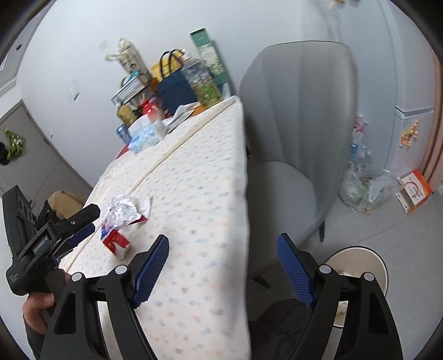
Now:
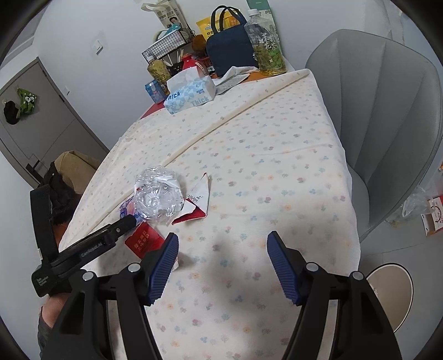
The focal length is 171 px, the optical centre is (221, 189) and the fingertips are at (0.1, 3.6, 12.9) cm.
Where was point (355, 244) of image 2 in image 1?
[235, 224]
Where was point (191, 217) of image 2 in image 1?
[139, 222]
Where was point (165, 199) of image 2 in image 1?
[126, 214]
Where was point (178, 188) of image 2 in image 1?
[134, 206]
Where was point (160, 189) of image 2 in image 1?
[123, 208]
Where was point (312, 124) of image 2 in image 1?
[221, 145]
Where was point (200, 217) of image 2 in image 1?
[144, 221]
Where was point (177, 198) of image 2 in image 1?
[133, 212]
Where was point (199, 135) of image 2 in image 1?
[149, 169]
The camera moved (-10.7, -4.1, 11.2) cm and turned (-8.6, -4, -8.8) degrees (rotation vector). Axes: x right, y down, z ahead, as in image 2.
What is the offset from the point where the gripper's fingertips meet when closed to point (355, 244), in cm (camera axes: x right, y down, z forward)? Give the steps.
In image 1: (235, 224)
Lens distortion: too large to triangulate
Depth by eye ≈ 12.9 cm
Right of the camera ≈ 13.8 cm
Down from the camera ≈ 5.7 cm
Offset = (right, down, depth) - fingertips = (13.8, 5.7, 12.9) - (0.1, 3.6, 12.9) = (13.7, 2.1, 0.0) cm
Between the fingers? no
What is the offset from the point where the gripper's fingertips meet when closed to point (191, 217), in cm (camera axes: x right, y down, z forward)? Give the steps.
In image 1: (139, 222)
Lens distortion: too large to triangulate
Depth by eye ≈ 21.0 cm
Right of the camera = (x - centre x) × depth / focal length = (191 - 221) × 21.0 / 171 = -3.7 cm
Down from the camera = (y - centre y) × depth / focal length = (217 - 189) × 21.0 / 171 = 3.4 cm
Offset = (right, down, depth) - fingertips = (-3.7, 3.4, 21.0) - (0.1, 3.6, 12.9) = (-3.8, -0.2, 8.1) cm
Between the fingers? no
